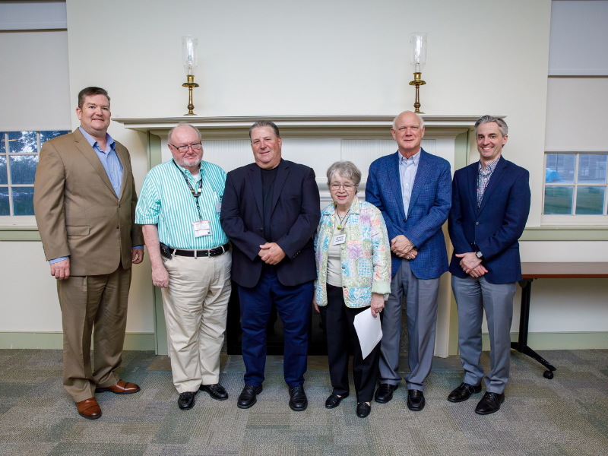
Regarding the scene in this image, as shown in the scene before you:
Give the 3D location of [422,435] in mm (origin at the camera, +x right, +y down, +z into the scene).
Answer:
(640, 1120, 2133)

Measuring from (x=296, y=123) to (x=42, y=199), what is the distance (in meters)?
1.63

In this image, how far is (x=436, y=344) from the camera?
10.4ft

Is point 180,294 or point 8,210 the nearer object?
point 180,294

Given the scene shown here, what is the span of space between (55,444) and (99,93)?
1963mm

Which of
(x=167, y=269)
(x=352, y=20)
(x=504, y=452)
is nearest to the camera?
(x=504, y=452)

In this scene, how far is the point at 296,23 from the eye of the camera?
9.95ft

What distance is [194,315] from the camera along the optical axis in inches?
95.1

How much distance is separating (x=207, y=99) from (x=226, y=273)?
57.5 inches

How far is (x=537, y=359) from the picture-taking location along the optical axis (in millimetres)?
2915

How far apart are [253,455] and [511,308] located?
5.53 ft

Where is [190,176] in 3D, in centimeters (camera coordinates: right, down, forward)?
(-68, -31, 237)

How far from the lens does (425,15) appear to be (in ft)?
9.94

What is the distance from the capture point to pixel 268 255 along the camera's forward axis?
2.22m

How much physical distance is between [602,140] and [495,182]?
1.73 meters

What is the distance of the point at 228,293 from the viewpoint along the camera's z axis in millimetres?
2547

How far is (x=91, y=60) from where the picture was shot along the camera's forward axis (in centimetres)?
306

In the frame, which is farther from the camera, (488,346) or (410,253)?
(488,346)

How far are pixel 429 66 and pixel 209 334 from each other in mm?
2562

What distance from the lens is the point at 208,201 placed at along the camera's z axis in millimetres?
2372

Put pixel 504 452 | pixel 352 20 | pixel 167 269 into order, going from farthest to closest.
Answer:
pixel 352 20 > pixel 167 269 > pixel 504 452

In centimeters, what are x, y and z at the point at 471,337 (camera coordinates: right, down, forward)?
(106, 70, 251)

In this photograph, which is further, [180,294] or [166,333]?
[166,333]
